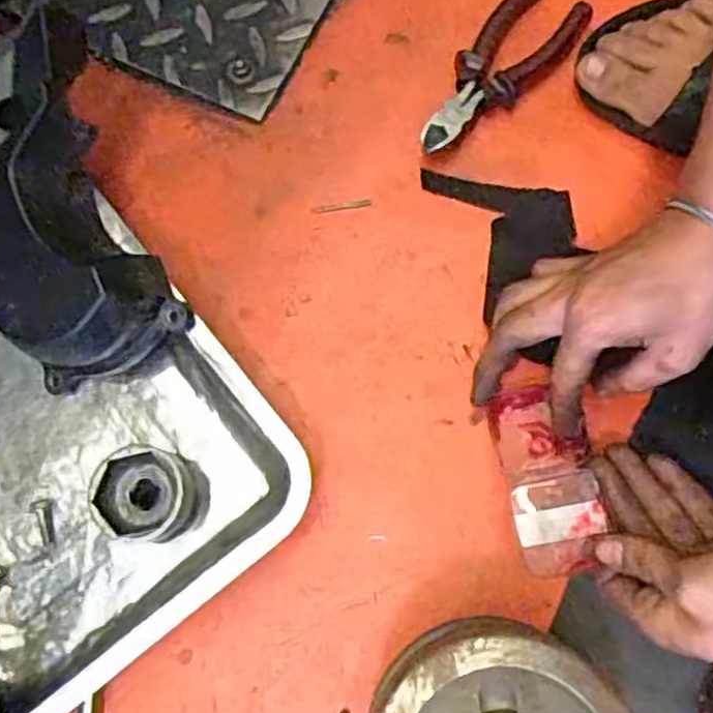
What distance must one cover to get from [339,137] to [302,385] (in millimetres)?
173

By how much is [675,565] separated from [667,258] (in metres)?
0.15

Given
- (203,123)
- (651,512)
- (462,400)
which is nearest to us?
(651,512)

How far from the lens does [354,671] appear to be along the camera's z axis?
16.99 inches

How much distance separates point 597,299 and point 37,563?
35.4cm

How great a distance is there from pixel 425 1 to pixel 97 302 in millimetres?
320

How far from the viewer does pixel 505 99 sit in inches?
19.84

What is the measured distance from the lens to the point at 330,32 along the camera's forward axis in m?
0.53

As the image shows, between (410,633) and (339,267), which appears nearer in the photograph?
(410,633)

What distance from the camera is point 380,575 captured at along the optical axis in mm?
442

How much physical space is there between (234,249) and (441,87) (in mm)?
180

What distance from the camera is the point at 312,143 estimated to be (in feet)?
1.68

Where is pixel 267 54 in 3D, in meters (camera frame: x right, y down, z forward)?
(-0.062, -0.212, 0.534)

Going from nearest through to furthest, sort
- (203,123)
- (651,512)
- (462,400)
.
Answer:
(651,512)
(462,400)
(203,123)

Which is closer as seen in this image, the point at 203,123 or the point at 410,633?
the point at 410,633

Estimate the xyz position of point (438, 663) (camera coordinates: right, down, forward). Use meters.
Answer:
(0.038, 0.144, 0.354)

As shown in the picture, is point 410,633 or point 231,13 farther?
point 231,13

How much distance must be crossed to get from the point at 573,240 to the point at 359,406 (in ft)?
0.57

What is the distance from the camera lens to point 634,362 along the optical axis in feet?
1.32

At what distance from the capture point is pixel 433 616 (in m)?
0.43

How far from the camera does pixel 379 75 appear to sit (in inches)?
20.75

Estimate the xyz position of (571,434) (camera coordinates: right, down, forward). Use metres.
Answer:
(0.125, 0.045, 0.437)

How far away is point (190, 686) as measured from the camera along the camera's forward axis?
435mm
